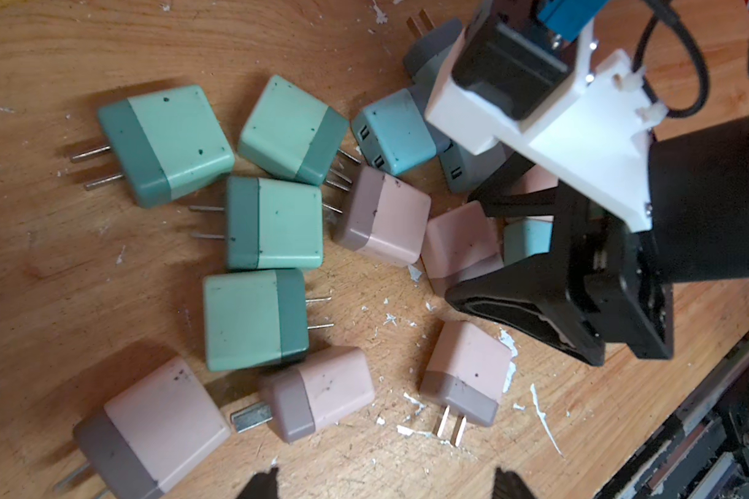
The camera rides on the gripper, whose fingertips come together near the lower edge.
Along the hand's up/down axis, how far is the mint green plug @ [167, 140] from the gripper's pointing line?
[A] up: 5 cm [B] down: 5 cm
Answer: [A]
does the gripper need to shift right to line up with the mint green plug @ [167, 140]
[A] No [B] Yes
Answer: [A]
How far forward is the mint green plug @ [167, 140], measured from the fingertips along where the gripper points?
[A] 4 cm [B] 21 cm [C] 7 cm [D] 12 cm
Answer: [D]
